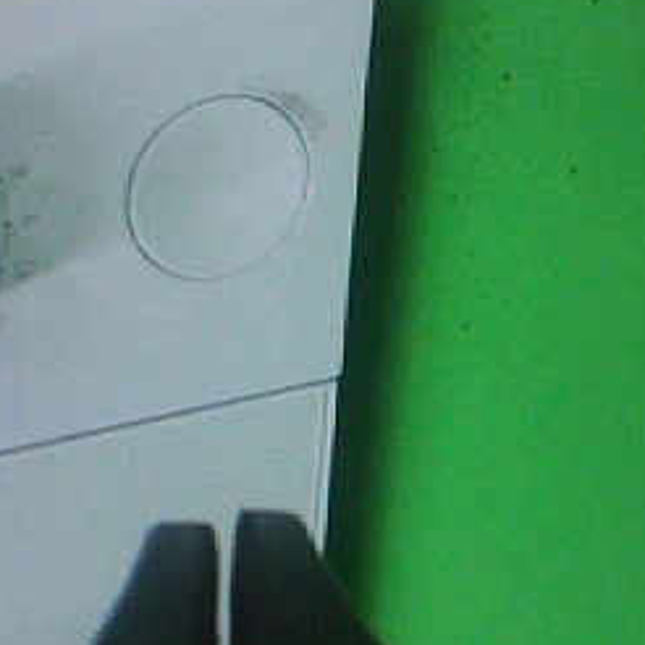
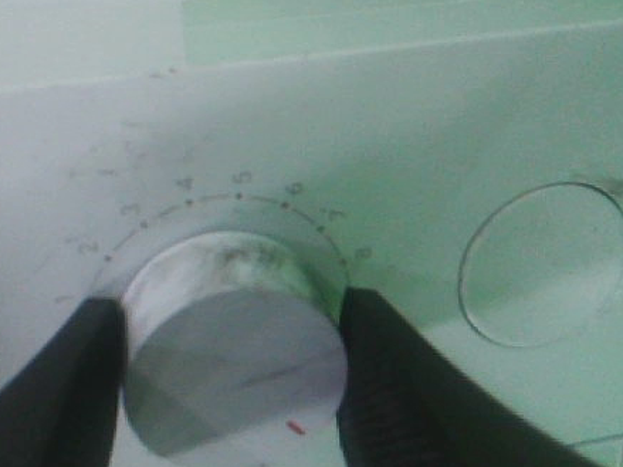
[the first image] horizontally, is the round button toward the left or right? left
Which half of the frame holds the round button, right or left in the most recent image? right
